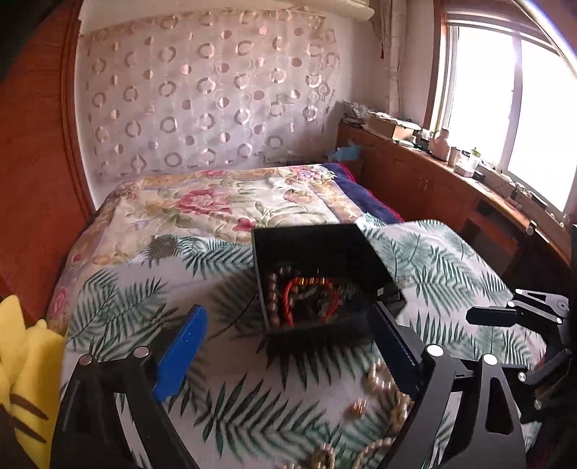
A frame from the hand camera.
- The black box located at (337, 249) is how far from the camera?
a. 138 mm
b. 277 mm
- b. 277 mm
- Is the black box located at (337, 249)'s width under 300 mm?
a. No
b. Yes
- b. Yes
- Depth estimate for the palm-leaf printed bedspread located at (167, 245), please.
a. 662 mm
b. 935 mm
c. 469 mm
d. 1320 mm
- a. 662 mm
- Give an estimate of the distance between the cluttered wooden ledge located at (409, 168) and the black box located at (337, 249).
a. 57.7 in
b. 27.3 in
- a. 57.7 in
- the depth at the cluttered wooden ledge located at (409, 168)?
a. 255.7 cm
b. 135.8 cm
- b. 135.8 cm
